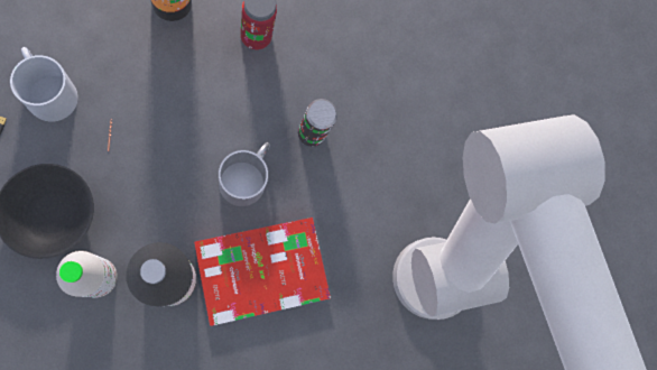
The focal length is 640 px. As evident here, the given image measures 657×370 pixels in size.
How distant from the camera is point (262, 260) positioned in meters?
1.126

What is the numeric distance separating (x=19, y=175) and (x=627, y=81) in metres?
1.180

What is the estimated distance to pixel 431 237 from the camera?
1.207m

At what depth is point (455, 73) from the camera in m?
1.277

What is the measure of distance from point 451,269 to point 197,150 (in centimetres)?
50.1

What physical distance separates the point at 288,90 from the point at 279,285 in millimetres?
366

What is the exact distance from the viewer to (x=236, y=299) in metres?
1.107

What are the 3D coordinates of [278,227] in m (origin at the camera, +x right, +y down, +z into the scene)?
(-0.089, 0.074, 1.142)

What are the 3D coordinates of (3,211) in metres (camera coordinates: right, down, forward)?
(-0.544, 0.044, 1.059)

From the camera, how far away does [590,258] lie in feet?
2.395

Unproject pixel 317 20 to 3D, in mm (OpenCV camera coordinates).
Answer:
(-21, -322, 1250)

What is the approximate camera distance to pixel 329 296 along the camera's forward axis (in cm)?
113.4

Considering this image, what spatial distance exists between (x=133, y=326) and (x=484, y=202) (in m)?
0.650

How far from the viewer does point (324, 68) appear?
1.234 metres

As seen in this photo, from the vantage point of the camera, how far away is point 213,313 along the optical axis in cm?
109.7

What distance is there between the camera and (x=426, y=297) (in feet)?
3.424

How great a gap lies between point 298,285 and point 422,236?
0.251 meters
